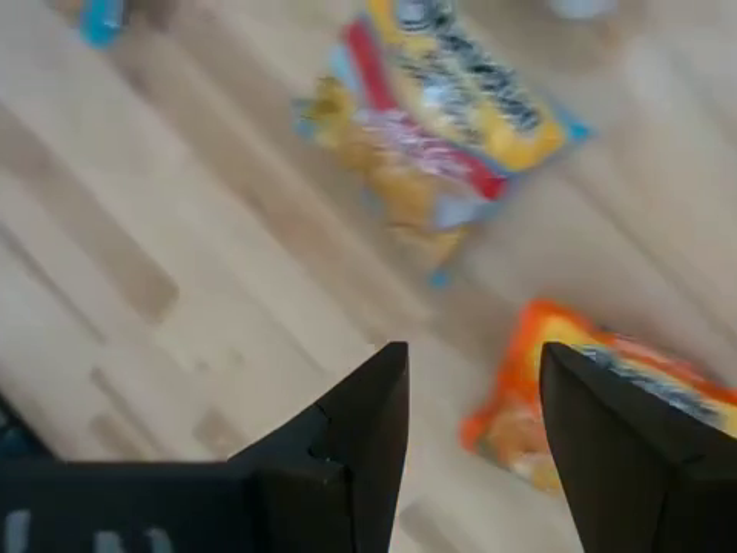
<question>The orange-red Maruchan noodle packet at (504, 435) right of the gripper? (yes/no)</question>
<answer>Yes.</answer>
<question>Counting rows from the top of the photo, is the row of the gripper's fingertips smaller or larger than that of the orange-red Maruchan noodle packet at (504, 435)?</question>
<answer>The row number is smaller for the gripper's fingertips.</answer>
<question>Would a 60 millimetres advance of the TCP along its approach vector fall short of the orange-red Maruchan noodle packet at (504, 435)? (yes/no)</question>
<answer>Yes.</answer>
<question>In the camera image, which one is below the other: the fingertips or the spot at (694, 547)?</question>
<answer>The spot at (694, 547) appears below the fingertips in the camera image.</answer>
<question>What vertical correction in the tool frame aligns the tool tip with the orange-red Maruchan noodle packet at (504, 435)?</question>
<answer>Seen from the wrist camera, the orange-red Maruchan noodle packet at (504, 435) sits off the gripper axis vertically, at 125 millimetres down.</answer>
